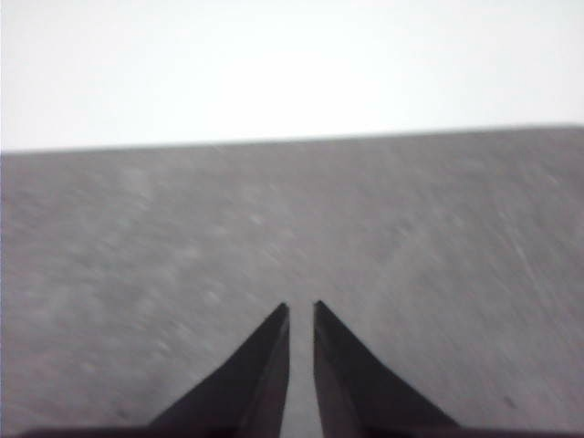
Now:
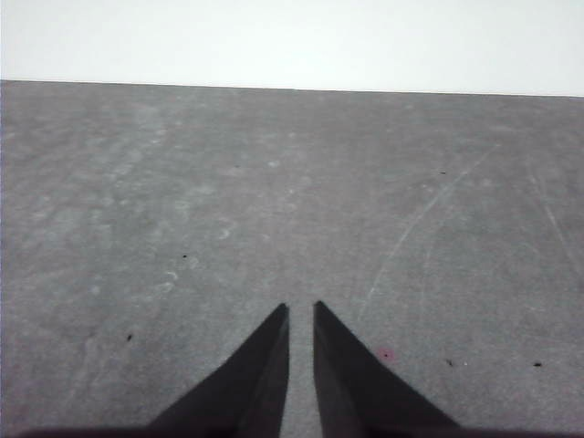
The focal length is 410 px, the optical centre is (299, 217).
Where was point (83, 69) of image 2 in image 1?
[71, 138]
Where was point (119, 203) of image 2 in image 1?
[109, 274]
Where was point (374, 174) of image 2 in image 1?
[353, 222]
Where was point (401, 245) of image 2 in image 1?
[380, 293]
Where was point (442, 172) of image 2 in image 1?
[417, 214]
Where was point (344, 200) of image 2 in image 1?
[325, 251]
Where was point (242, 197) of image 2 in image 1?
[227, 256]
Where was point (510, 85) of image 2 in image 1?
[478, 122]
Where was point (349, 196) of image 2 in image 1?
[330, 247]
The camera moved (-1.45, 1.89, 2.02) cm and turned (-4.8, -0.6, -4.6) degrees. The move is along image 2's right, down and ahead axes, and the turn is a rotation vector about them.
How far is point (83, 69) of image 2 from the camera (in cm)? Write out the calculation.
Same point in image 1: (71, 138)
Lens distortion: small
Corrected for the turn = (71, 138) rotated by (4.8, 0.6, 4.6) degrees = (80, 84)
Parallax in y = 84 - 69 = 15 px
Pixels from centre = 84 - 217 = -133 px
Depth = (focal length × move down - pixels from centre × move ahead) / parallax = (410 × 1.89 - (-133) × 2.02) / 15 = (774.9 - (-268.66)) / 15 = 1043.56 / 15 = 69.6 cm
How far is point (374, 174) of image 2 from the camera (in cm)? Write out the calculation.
Same point in image 1: (353, 222)
Lens distortion: small
Corrected for the turn = (353, 222) rotated by (4.8, 0.6, 4.6) degrees = (358, 192)
Parallax in y = 192 - 174 = 18 px
Pixels from centre = 192 - 217 = -25 px
Depth = (focal length × move down - pixels from centre × move ahead) / parallax = (410 × 1.89 - (-25) × 2.02) / 18 = (774.9 - (-50.5)) / 18 = 825.4 / 18 = 45.9 cm
